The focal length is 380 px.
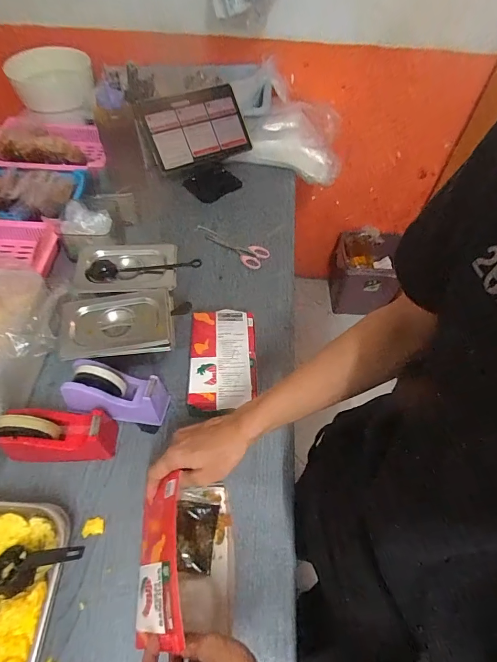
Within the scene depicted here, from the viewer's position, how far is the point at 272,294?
83.5cm

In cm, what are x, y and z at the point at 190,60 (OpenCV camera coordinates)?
(-17.7, -82.9, 116.9)

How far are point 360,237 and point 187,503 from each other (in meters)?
1.35

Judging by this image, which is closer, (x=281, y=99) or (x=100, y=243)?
(x=100, y=243)

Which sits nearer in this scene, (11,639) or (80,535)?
(11,639)

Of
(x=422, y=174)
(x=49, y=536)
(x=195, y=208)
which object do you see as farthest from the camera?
(x=422, y=174)

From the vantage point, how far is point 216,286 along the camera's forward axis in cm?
81.1

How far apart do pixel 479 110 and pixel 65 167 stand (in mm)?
1256

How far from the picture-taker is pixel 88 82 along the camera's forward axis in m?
1.09

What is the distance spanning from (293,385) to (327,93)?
106.3cm

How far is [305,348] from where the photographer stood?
71.85 inches

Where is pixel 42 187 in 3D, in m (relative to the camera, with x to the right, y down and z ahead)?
(-0.478, -0.333, 0.884)

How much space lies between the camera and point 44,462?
60.3 cm

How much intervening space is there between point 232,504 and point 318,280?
1.39 m

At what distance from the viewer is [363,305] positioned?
1813 mm

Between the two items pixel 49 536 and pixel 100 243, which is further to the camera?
pixel 100 243

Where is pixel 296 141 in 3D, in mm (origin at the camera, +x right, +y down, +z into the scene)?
(134, -537, 1078)

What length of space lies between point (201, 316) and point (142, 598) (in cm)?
41.9

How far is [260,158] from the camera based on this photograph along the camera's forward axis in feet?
3.46

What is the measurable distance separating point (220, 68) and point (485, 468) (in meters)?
1.27

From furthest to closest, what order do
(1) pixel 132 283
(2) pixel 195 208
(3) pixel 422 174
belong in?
(3) pixel 422 174, (2) pixel 195 208, (1) pixel 132 283

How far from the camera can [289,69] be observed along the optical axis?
1.08 m

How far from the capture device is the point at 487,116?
4.017ft
